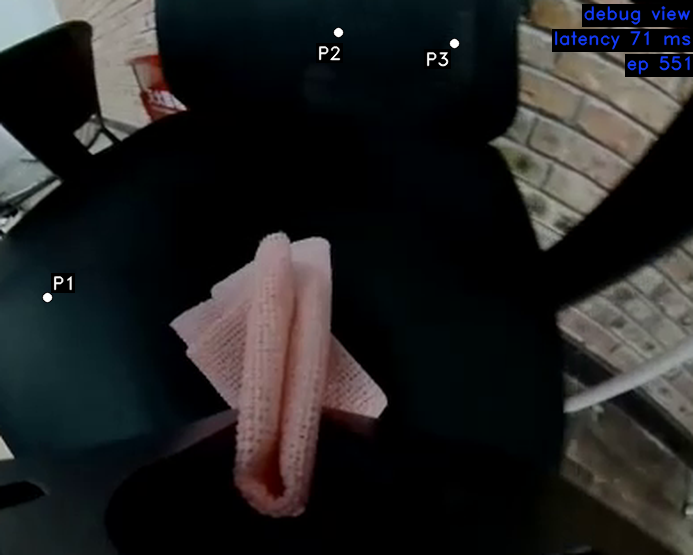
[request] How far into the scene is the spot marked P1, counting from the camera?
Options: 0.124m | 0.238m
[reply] 0.124m
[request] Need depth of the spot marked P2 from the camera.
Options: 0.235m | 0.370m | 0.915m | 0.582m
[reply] 0.235m
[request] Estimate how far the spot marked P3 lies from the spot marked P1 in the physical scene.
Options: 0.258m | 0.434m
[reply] 0.434m
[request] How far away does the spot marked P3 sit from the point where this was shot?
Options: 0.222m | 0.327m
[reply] 0.222m
